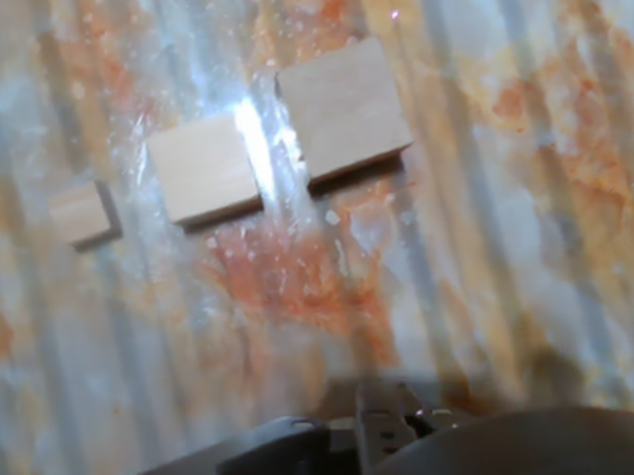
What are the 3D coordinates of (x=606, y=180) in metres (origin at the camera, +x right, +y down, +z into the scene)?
(0.171, -0.034, 0.443)

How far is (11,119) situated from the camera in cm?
42.2

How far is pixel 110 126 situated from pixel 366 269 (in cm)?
17.6

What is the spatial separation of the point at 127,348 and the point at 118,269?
4.8 centimetres

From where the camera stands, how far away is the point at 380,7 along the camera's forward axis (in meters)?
0.435

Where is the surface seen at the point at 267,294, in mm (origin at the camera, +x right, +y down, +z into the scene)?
(-30, 34, 430)

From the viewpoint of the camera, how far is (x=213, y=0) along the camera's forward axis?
0.430 m

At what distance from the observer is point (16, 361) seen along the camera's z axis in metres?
0.419

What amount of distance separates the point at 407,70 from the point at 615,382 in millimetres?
222

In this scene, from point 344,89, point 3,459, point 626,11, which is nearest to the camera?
point 344,89

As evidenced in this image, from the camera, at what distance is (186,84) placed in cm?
42.8

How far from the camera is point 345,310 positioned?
0.432 metres

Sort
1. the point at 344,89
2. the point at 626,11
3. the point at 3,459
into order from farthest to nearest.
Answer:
the point at 626,11, the point at 3,459, the point at 344,89

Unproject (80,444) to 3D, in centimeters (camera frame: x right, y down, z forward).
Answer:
(-14.1, 12.3, 42.0)

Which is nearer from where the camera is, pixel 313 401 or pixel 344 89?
pixel 344 89

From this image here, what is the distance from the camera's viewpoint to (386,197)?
434 mm

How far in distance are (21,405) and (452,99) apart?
0.316 m

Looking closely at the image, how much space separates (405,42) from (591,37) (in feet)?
0.361

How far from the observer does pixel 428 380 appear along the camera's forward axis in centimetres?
43.3

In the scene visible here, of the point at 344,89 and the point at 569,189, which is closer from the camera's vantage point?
the point at 344,89

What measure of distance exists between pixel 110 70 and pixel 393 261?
0.205 metres

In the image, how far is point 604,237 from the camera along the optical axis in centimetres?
44.2
